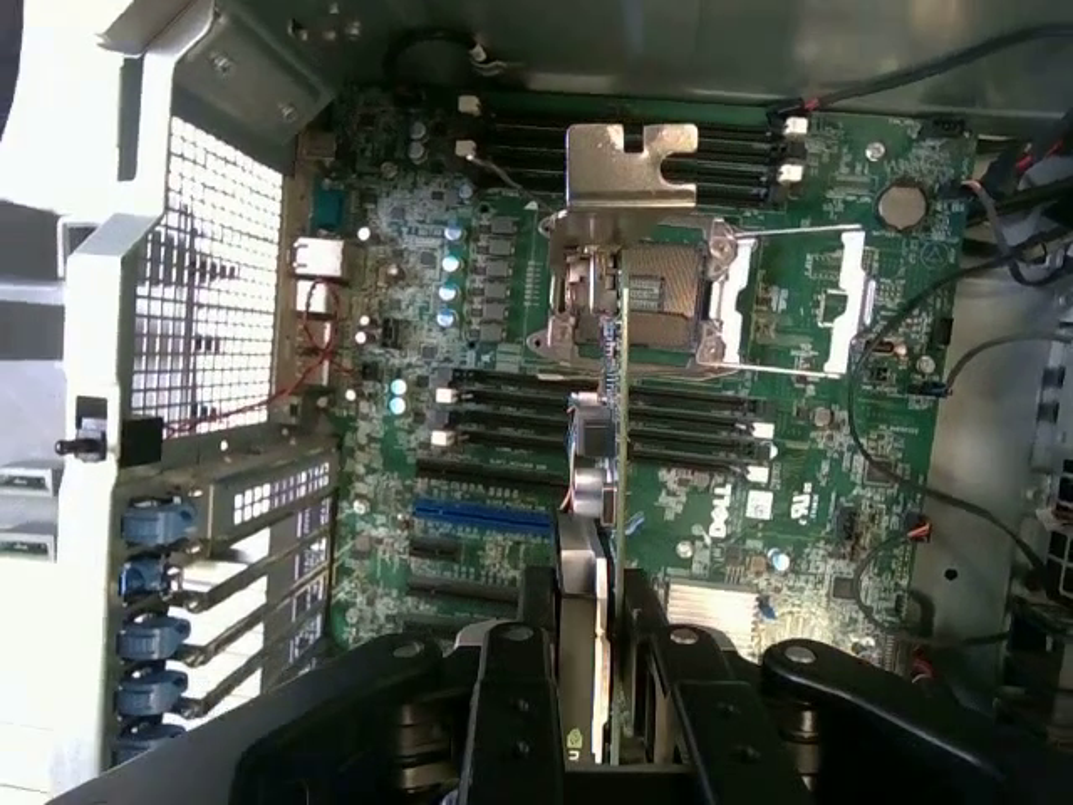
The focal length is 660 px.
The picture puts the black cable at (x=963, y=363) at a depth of 0.262 m.
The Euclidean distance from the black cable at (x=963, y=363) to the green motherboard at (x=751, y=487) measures 0.102 m.
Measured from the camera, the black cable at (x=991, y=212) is 0.265 m away.
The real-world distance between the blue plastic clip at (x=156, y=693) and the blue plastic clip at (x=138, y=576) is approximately 0.041 m.
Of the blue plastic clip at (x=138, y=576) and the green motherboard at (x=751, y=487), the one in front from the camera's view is the blue plastic clip.
